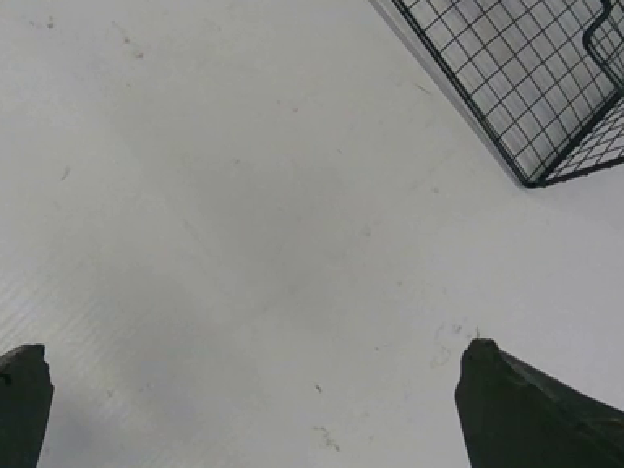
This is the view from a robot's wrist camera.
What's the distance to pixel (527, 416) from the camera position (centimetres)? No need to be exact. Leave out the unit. 11
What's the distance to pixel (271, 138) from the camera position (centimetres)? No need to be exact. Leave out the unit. 36
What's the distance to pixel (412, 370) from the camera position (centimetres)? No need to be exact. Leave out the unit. 36
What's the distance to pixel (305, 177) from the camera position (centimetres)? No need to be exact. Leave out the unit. 36
